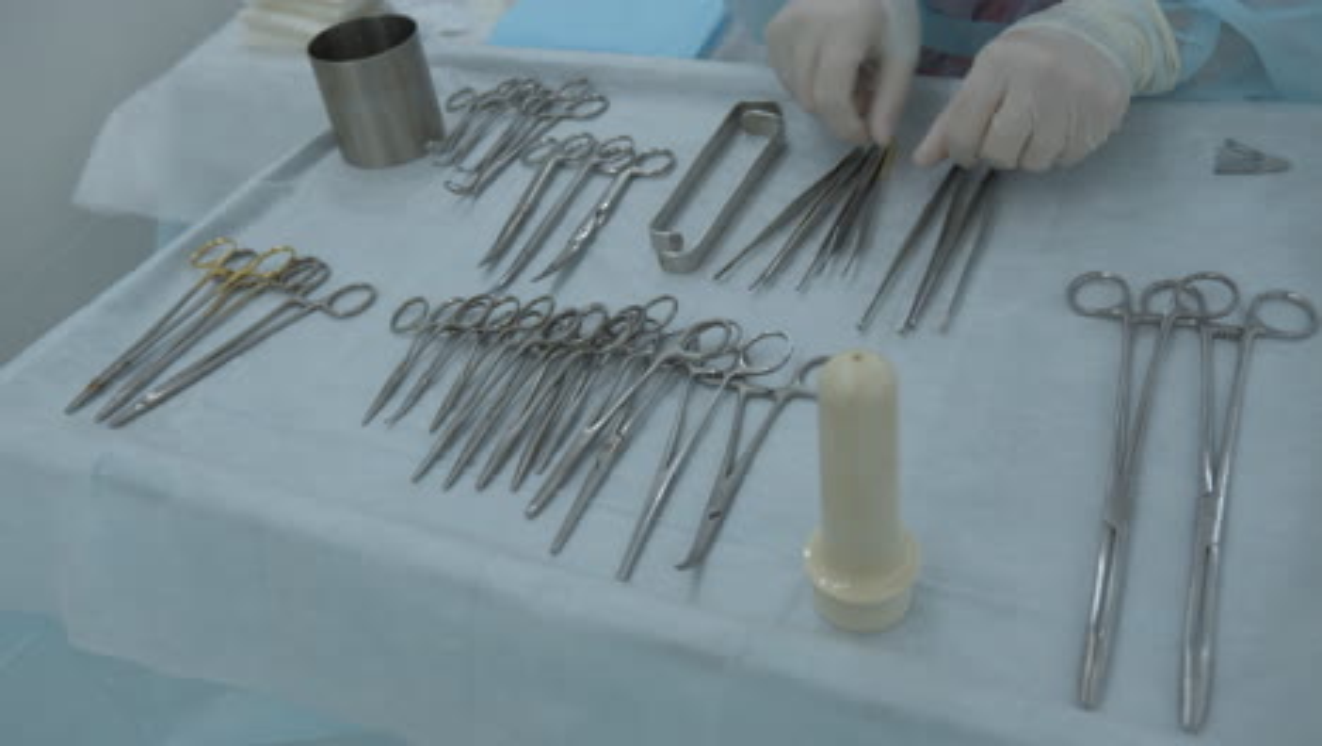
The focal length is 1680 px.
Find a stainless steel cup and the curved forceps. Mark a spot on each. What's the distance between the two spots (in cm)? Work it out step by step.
Stainless steel cup: pixel (377, 89), depth ~ 114.7 cm
Curved forceps: pixel (1216, 512), depth ~ 80.2 cm
Offset in the image plane ~ 52.8 cm
Depth offset = 114.7 - 80.2 = 34.5 cm
Distance = sqrt(offset in the image plane**2 + depth offset**2) = sqrt(52.8**2 + 34.5**2) = 63.1 cm
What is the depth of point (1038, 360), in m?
0.913
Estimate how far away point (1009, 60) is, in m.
1.022
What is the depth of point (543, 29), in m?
1.352
